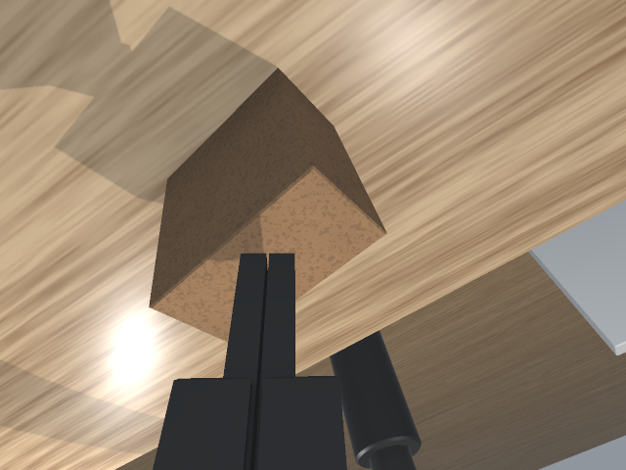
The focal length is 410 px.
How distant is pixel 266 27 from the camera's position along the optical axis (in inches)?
7.86

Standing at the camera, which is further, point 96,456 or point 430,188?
point 96,456

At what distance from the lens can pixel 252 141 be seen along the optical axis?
185 millimetres

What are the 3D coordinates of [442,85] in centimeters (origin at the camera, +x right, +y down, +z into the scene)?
(7.4, -8.6, 23.6)

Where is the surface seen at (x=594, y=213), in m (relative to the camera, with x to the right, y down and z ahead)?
(0.228, -0.017, 0.334)

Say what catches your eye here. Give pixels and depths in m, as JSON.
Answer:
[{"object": "box", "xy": [258, 206], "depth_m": 0.151}]

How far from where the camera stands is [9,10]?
0.579 feet

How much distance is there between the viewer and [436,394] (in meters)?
2.327

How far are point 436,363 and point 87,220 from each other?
6.925ft

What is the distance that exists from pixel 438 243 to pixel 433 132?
99 mm

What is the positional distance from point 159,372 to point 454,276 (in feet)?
0.886

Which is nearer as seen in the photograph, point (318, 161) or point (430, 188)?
point (318, 161)

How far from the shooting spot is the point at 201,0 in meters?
0.187

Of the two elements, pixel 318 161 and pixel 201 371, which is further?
pixel 201 371

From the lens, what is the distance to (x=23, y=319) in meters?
0.293

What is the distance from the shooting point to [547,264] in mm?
1321

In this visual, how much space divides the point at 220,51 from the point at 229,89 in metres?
0.019

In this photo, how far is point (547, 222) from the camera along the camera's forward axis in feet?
1.083
